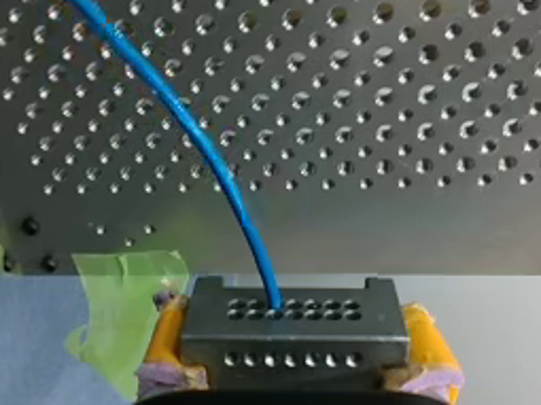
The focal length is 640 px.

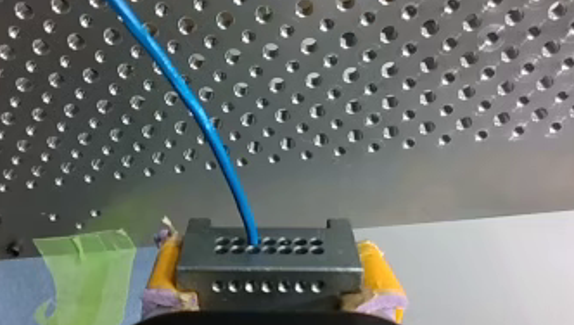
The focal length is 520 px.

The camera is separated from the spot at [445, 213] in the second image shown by 34 cm.
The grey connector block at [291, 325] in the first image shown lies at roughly 13 cm from the camera.
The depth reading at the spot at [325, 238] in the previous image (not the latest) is 36 cm.
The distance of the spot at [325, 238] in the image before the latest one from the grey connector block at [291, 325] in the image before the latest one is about 24 cm.
